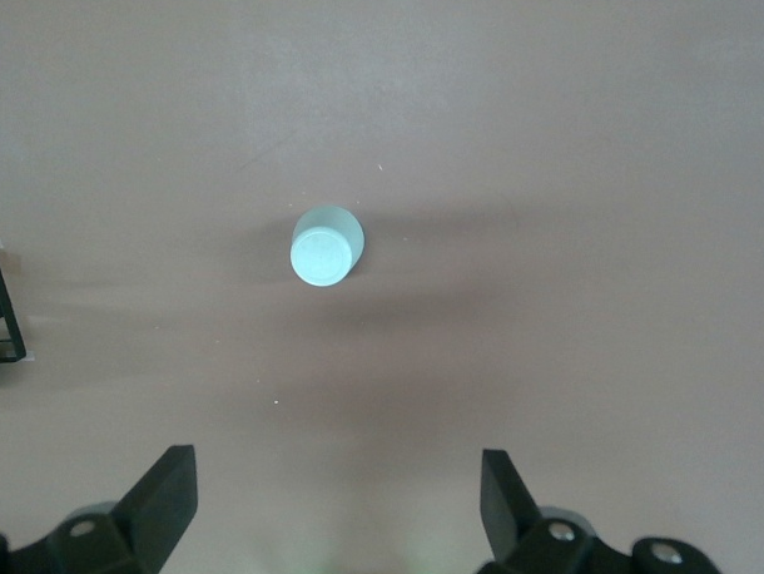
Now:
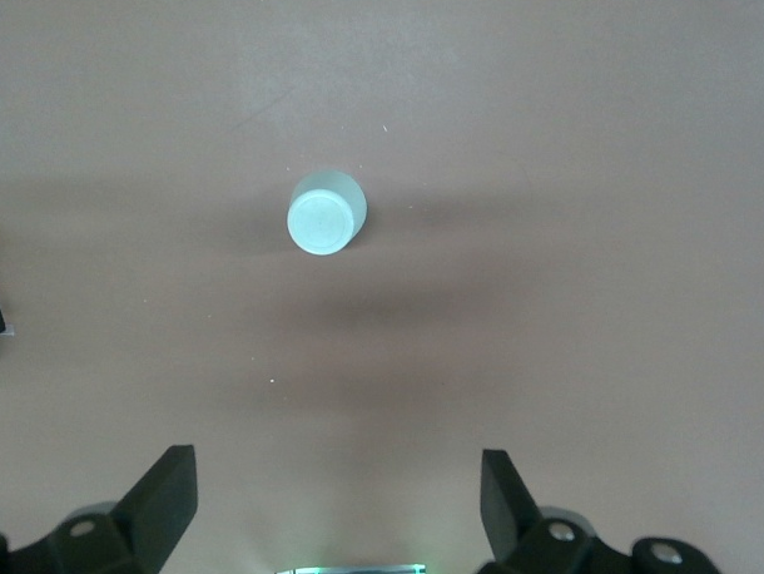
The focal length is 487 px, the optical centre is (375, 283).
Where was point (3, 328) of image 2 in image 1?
[24, 354]
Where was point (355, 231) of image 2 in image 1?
[353, 263]
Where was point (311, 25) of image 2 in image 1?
[311, 75]
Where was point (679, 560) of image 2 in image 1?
on the gripper
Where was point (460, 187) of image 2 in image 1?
[450, 219]
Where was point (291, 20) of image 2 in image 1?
[293, 71]
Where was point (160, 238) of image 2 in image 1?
[172, 269]
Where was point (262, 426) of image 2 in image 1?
[267, 445]
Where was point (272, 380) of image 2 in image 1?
[276, 401]
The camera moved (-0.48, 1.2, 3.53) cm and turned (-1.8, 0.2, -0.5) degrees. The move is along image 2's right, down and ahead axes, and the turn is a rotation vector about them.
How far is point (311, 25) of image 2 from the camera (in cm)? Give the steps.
Match in image 1: (311, 75)
Lens distortion: small
Corrected for the turn = (311, 75) rotated by (1.8, -0.2, 0.5) degrees = (310, 56)
Disparity in y = 56 - 25 = 31 px
Pixels from centre = 56 - 283 = -227 px
Depth = (focal length × move down - pixels from centre × move ahead) / disparity = (487 × 1.2 - (-227) × 3.53) / 31 = (584.4 - (-801.31)) / 31 = 1385.71 / 31 = 44.7 cm
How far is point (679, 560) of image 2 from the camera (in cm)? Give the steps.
Match in image 1: it moves with the camera, so can't triangulate
Depth by eye ≈ 9.2 cm
